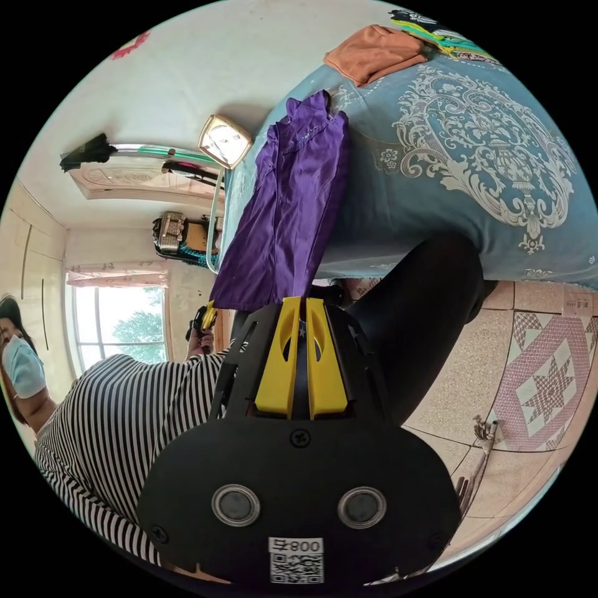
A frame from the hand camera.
Question: Is the surface at (173, 285) nearer to the point the photo was taken from than the surface at (364, 225)? Yes or no?
Answer: No.

Question: camera distance: the surface at (380, 208) less than the surface at (164, 296)? Yes or no?
Answer: Yes.

Question: Between the surface at (373, 187) and the surface at (203, 278), what's closest to the camera?
Answer: The surface at (373, 187).

